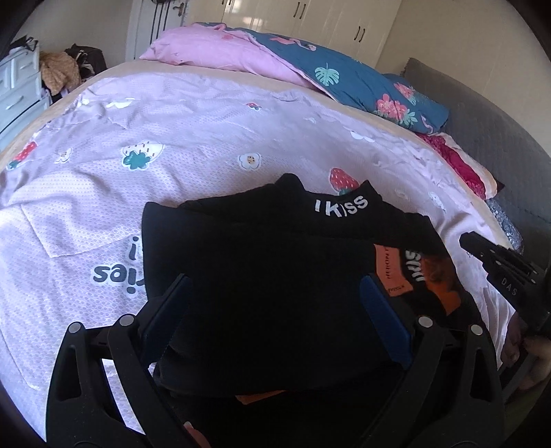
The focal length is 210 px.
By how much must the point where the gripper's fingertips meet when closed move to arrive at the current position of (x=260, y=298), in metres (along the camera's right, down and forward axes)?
(-0.011, 0.024, 0.020)

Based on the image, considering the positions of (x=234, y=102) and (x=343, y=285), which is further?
(x=234, y=102)

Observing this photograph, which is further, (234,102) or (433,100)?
(433,100)

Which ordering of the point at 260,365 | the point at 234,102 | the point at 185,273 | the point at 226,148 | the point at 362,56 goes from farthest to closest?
1. the point at 362,56
2. the point at 234,102
3. the point at 226,148
4. the point at 185,273
5. the point at 260,365

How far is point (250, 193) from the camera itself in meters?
0.224

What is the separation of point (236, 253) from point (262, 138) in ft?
0.783

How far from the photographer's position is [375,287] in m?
0.092

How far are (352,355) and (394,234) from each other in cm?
17.4

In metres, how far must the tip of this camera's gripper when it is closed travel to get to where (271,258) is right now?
0.047

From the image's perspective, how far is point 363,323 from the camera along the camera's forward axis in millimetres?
159

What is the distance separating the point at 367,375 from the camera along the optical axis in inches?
4.94

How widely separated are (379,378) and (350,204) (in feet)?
0.702

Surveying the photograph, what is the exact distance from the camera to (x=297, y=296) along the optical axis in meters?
0.162

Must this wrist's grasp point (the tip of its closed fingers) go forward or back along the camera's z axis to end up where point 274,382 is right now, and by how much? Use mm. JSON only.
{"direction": "back", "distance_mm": 19}

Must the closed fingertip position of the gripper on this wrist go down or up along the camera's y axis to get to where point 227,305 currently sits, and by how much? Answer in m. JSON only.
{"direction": "down", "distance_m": 0.026}

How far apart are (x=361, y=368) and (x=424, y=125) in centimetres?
131.1

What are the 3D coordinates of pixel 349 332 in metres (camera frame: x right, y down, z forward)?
(0.062, 0.094, 0.151)

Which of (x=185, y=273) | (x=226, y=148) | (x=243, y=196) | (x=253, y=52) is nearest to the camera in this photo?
(x=185, y=273)

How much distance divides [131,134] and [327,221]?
0.310 metres

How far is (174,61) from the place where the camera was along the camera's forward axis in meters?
0.726

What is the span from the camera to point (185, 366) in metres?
0.102

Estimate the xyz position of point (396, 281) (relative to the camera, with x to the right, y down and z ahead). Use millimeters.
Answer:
(134, 68, 199)

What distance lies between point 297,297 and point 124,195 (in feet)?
0.656

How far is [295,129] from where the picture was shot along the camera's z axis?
40.2cm

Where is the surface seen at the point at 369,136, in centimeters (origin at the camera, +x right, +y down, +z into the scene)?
(25.4, -22.4, 50.3)

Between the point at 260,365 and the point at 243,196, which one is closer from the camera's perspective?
the point at 260,365

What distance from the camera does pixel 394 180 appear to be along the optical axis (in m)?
0.396
